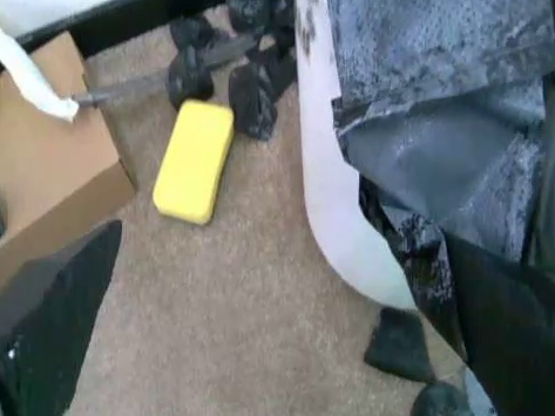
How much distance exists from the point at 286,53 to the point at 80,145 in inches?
10.69

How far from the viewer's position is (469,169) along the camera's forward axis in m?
0.116

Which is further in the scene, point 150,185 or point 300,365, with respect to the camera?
point 150,185

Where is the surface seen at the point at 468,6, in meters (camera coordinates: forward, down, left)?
(0.112, -0.042, -0.052)

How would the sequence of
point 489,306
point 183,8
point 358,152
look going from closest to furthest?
point 489,306, point 358,152, point 183,8

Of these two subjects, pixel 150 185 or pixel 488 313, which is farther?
pixel 150 185

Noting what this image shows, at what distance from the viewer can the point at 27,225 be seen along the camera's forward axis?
14.68 inches

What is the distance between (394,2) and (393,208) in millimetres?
46

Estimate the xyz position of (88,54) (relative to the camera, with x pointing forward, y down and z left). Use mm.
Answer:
(524, -165, 269)

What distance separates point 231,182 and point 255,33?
17.3cm

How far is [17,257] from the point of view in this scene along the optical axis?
1.260 ft

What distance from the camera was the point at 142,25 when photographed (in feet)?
1.725

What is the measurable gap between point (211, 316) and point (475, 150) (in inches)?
12.58

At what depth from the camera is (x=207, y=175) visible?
419mm

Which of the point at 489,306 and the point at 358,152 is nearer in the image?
the point at 489,306

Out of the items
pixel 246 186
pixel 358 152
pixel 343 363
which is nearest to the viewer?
pixel 358 152

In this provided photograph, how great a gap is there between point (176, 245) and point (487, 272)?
14.30 inches

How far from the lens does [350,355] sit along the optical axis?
1.237 ft

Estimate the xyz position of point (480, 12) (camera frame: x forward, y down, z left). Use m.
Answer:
(0.111, -0.040, -0.055)

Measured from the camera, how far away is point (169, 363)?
376 mm

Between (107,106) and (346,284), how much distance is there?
0.350 m

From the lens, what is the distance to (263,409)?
14.18 inches

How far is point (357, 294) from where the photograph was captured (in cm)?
39.8
